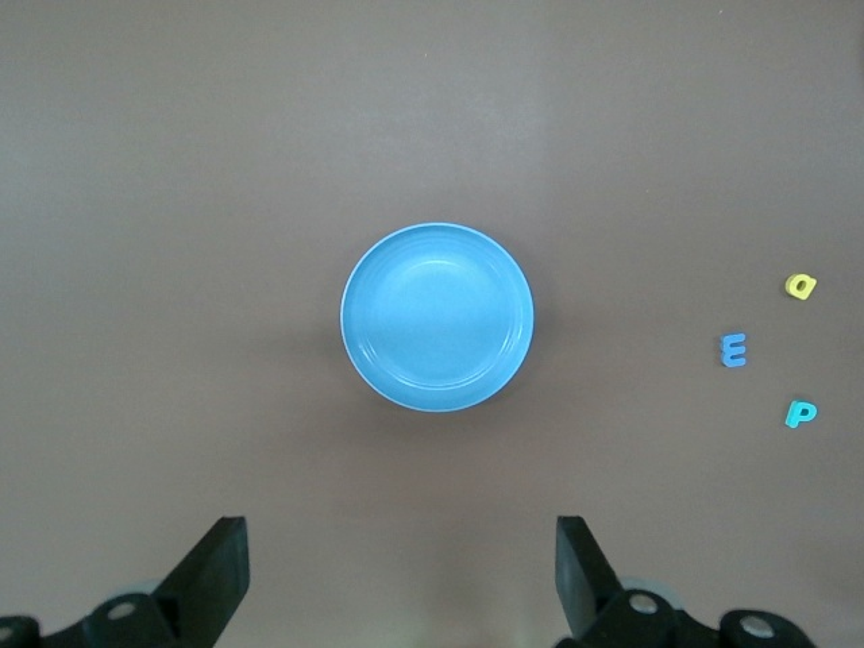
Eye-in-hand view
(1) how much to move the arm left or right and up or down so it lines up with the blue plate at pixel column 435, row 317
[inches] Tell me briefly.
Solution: 0.3 inches right and 1.6 inches up, roughly.
